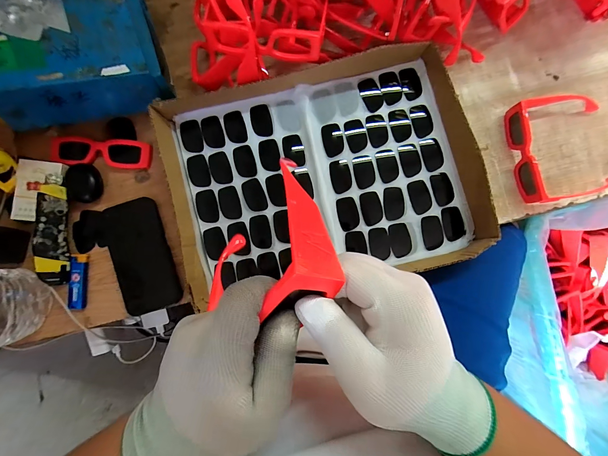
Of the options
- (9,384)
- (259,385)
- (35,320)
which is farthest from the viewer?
(9,384)

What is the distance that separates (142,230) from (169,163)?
0.119m

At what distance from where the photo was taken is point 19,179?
410 mm

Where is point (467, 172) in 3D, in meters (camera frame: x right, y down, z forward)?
(0.234, -0.079, 0.405)

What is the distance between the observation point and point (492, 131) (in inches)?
17.59

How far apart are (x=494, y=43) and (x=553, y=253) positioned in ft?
1.615

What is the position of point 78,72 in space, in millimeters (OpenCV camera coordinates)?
(-268, -185, 336)

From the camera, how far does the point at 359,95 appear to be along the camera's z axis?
432mm

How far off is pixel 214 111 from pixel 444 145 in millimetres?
352

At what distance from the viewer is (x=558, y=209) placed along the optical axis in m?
0.447

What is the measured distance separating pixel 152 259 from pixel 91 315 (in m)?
0.127

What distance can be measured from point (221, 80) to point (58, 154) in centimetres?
27.9

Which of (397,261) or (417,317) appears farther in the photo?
(397,261)

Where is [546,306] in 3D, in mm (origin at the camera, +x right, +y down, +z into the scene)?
(397, 128, 464)

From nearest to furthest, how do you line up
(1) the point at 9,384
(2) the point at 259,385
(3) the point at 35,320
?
1. (2) the point at 259,385
2. (3) the point at 35,320
3. (1) the point at 9,384

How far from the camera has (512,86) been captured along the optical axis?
458mm

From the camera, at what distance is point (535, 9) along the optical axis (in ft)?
1.498

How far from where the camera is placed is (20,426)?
475 millimetres

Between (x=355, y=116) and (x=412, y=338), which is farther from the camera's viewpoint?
(x=355, y=116)

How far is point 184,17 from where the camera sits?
18.34 inches

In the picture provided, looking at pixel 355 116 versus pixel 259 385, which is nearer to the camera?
pixel 259 385

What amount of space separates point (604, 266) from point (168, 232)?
854 mm

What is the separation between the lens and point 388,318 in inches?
6.39
